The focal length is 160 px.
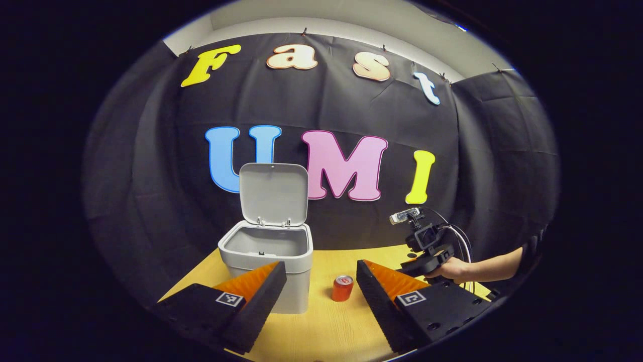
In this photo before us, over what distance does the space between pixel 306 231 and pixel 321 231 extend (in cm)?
32.3

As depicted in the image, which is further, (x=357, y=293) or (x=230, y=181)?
(x=230, y=181)

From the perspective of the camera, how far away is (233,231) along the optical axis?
37.3cm

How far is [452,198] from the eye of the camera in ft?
2.41

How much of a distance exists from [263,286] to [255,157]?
1.929ft

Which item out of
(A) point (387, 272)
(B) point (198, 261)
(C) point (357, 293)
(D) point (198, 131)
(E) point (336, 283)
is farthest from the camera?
(B) point (198, 261)

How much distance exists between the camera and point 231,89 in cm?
50.1

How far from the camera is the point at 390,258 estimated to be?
0.69m

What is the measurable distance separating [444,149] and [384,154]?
404 mm

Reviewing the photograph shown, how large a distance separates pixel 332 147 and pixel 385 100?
14.21 inches

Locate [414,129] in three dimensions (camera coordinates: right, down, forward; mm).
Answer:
(444, -302, 630)

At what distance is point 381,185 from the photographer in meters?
0.68

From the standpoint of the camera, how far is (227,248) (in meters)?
0.30

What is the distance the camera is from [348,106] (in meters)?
0.59

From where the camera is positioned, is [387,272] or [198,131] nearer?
[387,272]

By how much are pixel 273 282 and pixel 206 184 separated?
0.69 m

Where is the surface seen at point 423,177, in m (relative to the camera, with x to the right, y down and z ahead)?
(0.506, -0.045, 0.684)

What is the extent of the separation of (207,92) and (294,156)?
57.3cm

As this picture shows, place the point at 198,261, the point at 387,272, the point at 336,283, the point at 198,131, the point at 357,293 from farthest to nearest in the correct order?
the point at 198,261 > the point at 198,131 > the point at 357,293 > the point at 336,283 > the point at 387,272

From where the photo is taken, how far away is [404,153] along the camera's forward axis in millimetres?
649

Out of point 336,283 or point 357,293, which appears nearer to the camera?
point 336,283

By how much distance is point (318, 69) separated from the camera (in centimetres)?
53.5

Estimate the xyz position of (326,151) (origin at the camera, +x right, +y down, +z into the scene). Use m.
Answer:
(0.019, -0.154, 0.624)
